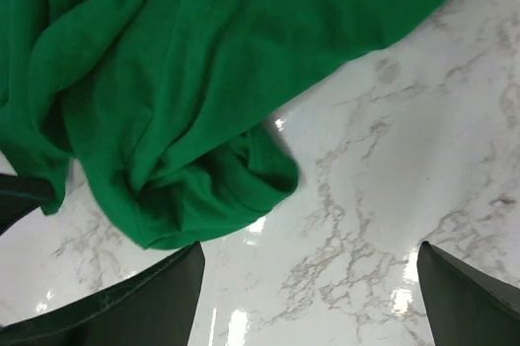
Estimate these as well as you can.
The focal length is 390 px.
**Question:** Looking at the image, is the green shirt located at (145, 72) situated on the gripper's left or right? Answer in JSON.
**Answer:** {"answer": "left"}

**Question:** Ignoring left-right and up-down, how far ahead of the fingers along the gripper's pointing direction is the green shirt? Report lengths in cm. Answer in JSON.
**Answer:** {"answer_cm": 10.4}

